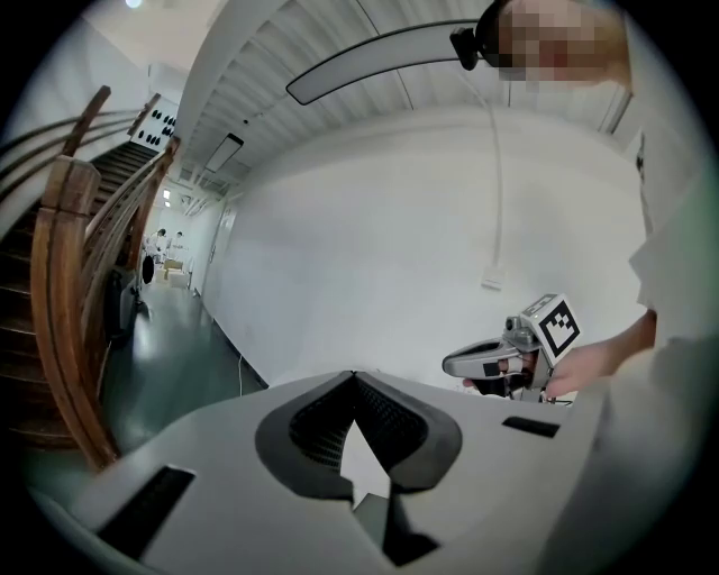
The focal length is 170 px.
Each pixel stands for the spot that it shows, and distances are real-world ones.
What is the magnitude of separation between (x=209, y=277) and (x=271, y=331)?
2.303 m

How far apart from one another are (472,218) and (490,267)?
26.2cm

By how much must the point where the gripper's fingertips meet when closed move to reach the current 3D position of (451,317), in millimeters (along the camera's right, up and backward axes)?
(412, -79, -589)

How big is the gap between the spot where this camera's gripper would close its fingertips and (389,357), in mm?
778

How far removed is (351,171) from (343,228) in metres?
0.484

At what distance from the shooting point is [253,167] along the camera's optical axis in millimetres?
2231

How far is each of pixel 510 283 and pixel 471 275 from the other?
0.589 feet

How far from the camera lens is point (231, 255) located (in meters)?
1.985

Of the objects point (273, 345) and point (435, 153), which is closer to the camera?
point (435, 153)

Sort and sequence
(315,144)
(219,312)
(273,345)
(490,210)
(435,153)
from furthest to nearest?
(219,312), (315,144), (273,345), (435,153), (490,210)

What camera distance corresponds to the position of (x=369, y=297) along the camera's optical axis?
0.914 m

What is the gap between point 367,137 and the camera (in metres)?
1.090

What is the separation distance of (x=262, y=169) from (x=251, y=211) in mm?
780

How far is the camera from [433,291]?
29.70 inches

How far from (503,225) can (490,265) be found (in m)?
0.213

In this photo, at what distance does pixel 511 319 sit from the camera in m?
0.206

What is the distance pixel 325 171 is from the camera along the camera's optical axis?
4.131ft

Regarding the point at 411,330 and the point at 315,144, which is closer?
the point at 411,330

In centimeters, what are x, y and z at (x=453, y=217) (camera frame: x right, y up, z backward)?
(47.7, 35.1, -74.3)

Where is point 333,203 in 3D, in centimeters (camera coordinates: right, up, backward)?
(-17.4, 60.8, -114.7)

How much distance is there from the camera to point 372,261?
93.2 centimetres

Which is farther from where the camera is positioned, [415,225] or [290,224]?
[290,224]

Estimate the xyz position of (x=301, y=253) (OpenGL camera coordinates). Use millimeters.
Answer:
(-418, 261, -1233)

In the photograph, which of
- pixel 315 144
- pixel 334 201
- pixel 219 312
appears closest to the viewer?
pixel 334 201

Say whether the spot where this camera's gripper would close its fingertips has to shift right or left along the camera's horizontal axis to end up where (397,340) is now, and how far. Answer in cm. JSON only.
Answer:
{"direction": "right", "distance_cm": 18.9}

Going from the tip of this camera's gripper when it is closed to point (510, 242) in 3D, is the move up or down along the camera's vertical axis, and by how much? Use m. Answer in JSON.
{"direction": "up", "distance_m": 0.260}

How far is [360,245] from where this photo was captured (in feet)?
3.230
